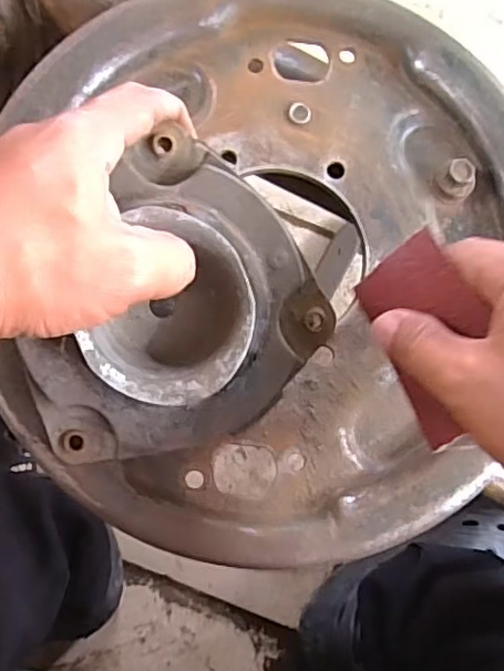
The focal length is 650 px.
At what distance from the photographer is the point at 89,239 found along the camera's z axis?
22.5 centimetres

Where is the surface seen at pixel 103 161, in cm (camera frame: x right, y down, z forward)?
(-5.6, -6.6, 24.8)

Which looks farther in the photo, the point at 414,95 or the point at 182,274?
the point at 414,95

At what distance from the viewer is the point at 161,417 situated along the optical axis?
28.8cm

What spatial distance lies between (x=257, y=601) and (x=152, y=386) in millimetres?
442

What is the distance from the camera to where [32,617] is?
433mm

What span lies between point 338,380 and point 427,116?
0.151 meters

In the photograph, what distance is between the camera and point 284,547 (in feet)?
0.990

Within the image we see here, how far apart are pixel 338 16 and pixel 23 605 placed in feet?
1.343

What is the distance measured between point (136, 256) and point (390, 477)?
0.166 m

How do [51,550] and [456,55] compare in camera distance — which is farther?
[51,550]

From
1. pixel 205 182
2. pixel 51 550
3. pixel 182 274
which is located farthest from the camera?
pixel 51 550

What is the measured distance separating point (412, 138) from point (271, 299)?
134 millimetres

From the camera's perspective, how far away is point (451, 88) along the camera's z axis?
346mm

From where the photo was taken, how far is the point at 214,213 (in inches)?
10.83

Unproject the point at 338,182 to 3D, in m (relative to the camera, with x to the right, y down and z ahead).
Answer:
(0.045, -0.080, 0.344)

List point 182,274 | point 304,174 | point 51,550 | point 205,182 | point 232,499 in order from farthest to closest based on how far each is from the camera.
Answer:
point 51,550
point 304,174
point 232,499
point 205,182
point 182,274

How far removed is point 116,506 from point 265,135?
20.2 centimetres

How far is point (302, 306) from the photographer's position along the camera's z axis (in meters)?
0.305

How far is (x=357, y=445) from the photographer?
32.4cm

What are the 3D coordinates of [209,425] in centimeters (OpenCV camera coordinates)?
(-1.9, 4.1, 29.3)

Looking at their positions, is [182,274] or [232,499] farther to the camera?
[232,499]

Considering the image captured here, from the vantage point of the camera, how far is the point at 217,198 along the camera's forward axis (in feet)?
0.933
